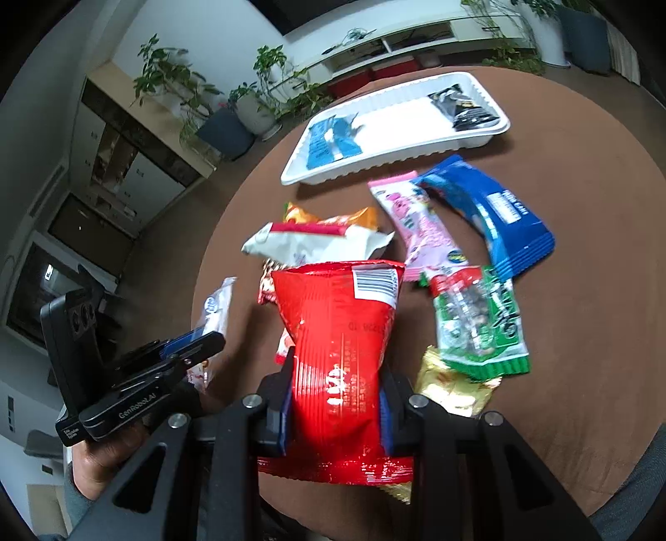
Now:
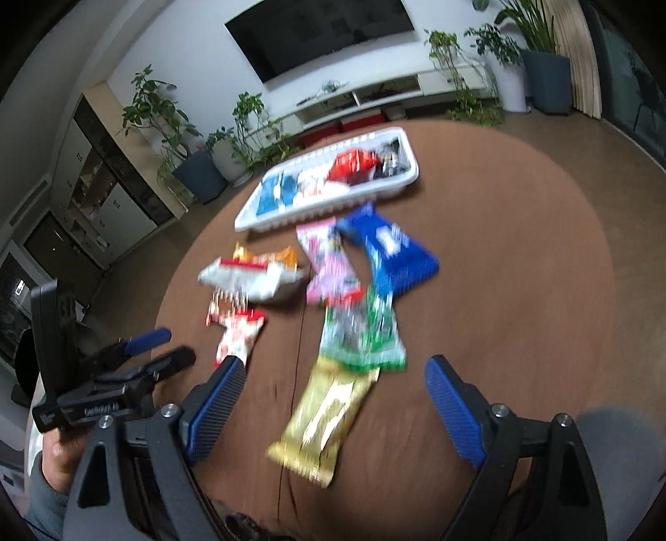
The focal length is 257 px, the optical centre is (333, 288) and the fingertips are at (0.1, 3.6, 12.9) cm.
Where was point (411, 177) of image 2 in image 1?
[502, 125]
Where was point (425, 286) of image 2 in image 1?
[541, 267]
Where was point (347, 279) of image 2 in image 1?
[451, 251]
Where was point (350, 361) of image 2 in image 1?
[469, 364]
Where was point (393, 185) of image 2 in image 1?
[479, 133]
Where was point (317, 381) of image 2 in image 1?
[429, 388]
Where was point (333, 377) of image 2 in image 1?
[449, 385]
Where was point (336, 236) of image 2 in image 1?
[424, 194]
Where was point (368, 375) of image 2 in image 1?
[490, 383]
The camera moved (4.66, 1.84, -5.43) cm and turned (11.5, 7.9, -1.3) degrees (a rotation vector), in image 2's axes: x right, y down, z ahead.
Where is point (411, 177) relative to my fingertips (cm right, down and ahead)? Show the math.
In image 1: (502, 125)
Lens distortion: too large to triangulate
Depth ≈ 26.3 cm
Right of the camera ≈ 9.0 cm
Down from the camera ≈ -12.8 cm
From the fingertips = (right, down, depth) − fingertips = (9.0, -12.8, 26.3) − (0.1, 3.6, 12.9) = (8.9, -16.4, 13.4) cm
Between the fingers? no
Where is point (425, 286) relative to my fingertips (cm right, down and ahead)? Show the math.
In image 1: (541, 267)
Lens distortion: too large to triangulate
Depth ≈ 20.5 cm
Right of the camera ≈ 7.7 cm
Down from the camera ≈ -0.2 cm
From the fingertips = (right, down, depth) − fingertips = (7.7, -0.2, 20.5) − (0.1, 3.6, 12.9) = (7.6, -3.8, 7.6) cm
Between the fingers? no
